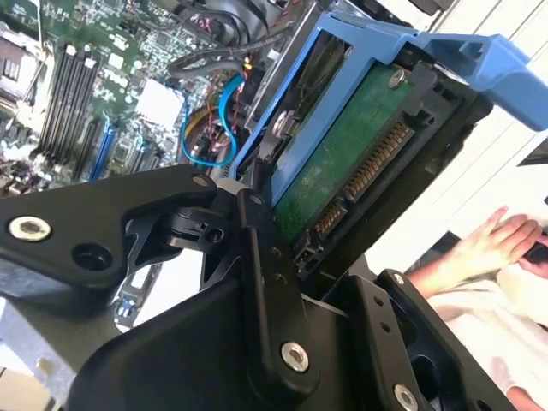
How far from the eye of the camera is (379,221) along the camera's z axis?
100mm

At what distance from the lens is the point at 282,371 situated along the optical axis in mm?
61

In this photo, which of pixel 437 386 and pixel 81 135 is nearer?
pixel 437 386

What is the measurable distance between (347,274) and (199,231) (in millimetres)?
51

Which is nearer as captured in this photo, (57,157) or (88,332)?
(88,332)

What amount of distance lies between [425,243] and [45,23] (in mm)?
566

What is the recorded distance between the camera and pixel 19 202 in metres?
0.068

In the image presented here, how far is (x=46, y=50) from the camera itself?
0.366 metres

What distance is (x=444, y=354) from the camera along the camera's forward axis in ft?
0.307

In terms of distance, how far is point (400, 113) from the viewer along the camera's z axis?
9.2 cm

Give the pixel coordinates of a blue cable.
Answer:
(210, 162)

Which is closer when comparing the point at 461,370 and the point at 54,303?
the point at 54,303

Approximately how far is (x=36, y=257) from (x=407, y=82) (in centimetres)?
9.6

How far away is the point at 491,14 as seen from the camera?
1.173ft

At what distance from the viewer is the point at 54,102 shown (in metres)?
0.394

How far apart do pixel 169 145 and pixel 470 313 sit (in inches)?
30.18

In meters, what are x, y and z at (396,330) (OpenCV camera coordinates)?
(0.033, 0.033, 0.089)

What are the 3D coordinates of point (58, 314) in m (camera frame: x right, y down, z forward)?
(-0.041, 0.021, 0.064)
